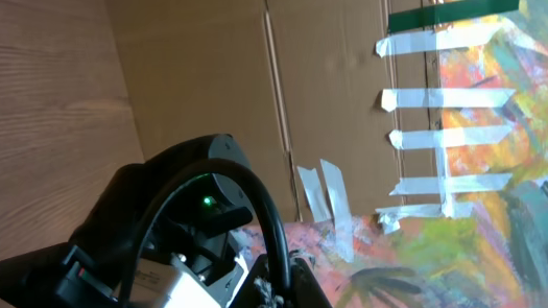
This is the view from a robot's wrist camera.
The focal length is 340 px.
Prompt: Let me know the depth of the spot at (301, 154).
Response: The spot at (301, 154) sits about 0.979 m away.

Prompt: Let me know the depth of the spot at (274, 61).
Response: The spot at (274, 61) sits about 0.921 m away.

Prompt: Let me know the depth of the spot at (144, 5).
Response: The spot at (144, 5) sits about 0.935 m away.

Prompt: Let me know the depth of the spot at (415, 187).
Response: The spot at (415, 187) sits about 0.963 m away.

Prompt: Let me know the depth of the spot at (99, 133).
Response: The spot at (99, 133) sits about 0.858 m away.

